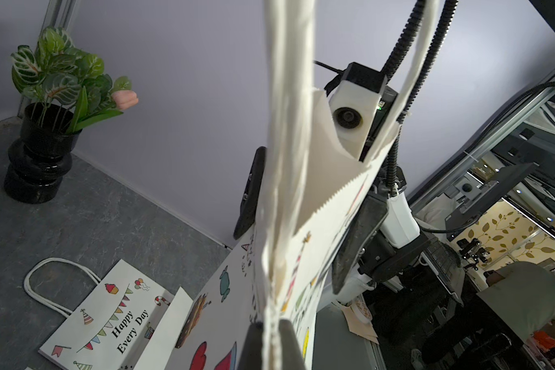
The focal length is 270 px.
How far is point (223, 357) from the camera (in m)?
0.11
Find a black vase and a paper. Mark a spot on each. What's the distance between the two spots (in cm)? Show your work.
Black vase: pixel (40, 158), depth ≈ 52.9 cm
Paper: pixel (100, 340), depth ≈ 47.8 cm
Offset across the image ≈ 33.4 cm
Depth offset = 52.9 - 47.8 = 5.1 cm
Straight-line distance = √(offset across the image² + depth offset²) = √(33.4² + 5.1²) = 33.8 cm
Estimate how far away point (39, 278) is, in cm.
48.8
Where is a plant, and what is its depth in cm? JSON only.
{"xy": [60, 76], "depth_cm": 48.7}
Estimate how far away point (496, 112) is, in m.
0.71
